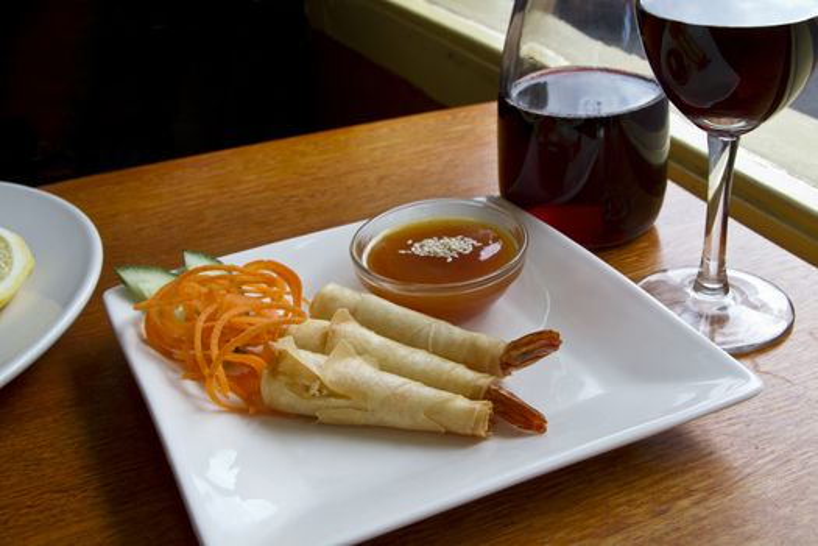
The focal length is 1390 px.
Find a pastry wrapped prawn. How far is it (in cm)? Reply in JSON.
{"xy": [416, 365], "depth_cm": 57.4}
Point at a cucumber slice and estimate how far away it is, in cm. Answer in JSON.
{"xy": [144, 280], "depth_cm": 64.8}
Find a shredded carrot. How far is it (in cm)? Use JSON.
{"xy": [225, 326], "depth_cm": 61.2}
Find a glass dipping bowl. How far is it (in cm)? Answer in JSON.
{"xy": [441, 292], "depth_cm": 61.8}
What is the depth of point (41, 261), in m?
0.683
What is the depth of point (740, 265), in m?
0.675
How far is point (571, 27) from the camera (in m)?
0.680
